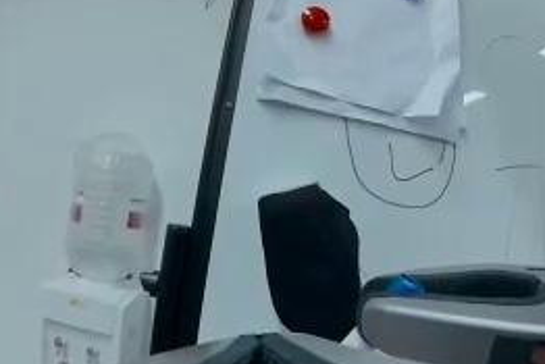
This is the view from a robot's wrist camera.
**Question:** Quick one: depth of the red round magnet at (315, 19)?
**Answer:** 289mm

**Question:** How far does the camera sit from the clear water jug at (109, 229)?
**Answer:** 977mm

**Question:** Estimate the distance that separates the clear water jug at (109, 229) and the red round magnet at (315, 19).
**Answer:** 928mm

